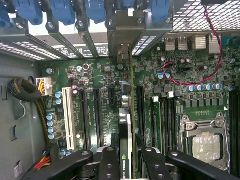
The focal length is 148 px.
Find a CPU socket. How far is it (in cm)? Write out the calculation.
Position in the image: (204, 144)
Edge pixels: (181, 144), (227, 140)
Size in the image = √((227 - 181)² + (144 - 140)²) = 46 px
Physical size ≈ 7.2 cm
Depth = focal length · physical size / size in the image = 148 · 7.2 / 46 = 23.2 cm
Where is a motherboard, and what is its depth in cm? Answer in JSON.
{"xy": [97, 74], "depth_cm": 21.2}
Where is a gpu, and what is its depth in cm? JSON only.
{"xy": [125, 124], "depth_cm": 13.1}
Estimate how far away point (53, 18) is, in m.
0.098
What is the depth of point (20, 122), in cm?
16.4
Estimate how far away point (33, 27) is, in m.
0.100
